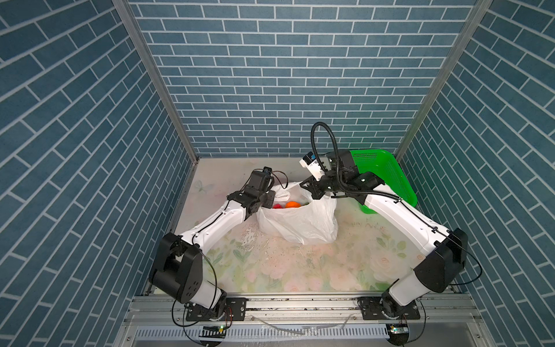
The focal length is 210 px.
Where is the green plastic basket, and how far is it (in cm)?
(399, 184), 104.3 cm
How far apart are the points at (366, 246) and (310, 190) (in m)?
0.385
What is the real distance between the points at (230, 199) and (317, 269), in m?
0.478
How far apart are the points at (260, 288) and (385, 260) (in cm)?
51.5
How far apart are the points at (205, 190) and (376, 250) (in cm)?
85.9
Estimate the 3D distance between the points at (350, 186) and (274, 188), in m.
0.326
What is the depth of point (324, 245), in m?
0.911
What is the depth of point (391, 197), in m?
0.505
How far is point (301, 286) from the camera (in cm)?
80.5
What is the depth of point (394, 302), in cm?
65.2
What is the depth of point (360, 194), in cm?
56.2
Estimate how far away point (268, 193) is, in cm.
79.1
